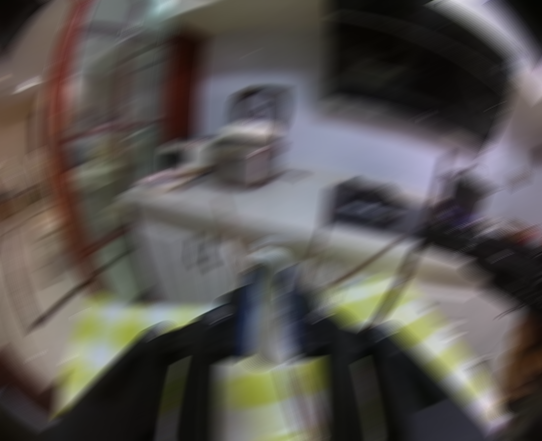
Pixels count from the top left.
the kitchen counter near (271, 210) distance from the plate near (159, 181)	45.2 centimetres
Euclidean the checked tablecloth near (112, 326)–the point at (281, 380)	33.5 centimetres
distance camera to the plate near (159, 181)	70.9 centimetres
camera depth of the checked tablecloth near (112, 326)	28.8 centimetres
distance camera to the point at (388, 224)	58.7 centimetres
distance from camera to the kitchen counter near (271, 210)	61.9 centimetres
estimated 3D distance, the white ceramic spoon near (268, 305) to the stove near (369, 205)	64.4 centimetres
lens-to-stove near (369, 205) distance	66.1 centimetres
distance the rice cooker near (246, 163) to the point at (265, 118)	35.3 centimetres
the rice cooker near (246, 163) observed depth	72.2 centimetres
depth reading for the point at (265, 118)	91.4 centimetres
